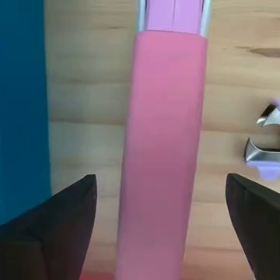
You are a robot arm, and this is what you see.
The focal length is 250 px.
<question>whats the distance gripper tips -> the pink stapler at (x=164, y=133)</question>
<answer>23 mm</answer>
